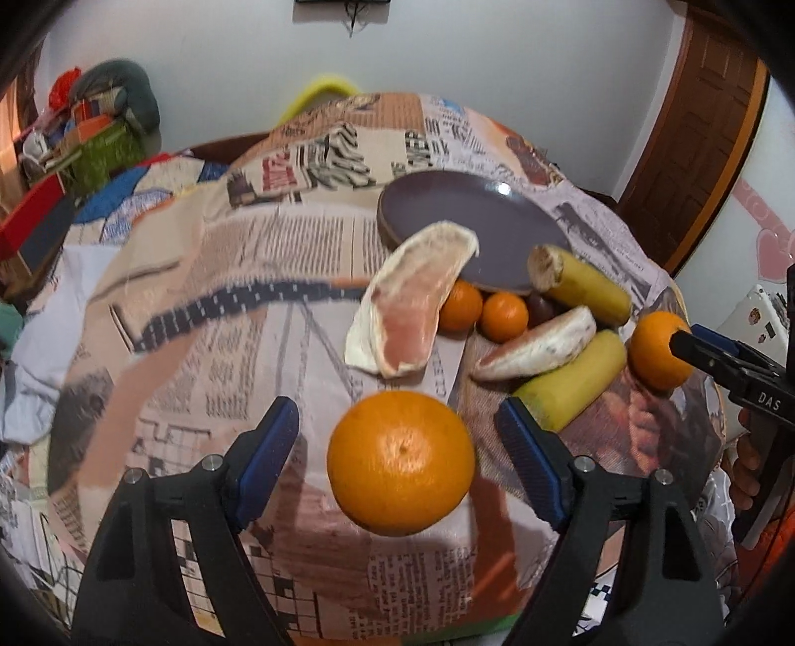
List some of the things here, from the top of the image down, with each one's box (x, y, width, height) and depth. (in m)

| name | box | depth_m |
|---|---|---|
| dark gray plate | [378, 170, 192, 124] | 0.299 |
| pomelo slice | [344, 221, 134, 157] | 0.171 |
| orange fruit | [439, 280, 44, 53] | 0.189 |
| orange fruit | [479, 292, 50, 51] | 0.194 |
| pomelo slice | [472, 306, 124, 75] | 0.156 |
| orange fruit | [628, 311, 64, 80] | 0.175 |
| orange fruit | [327, 391, 148, 145] | 0.102 |

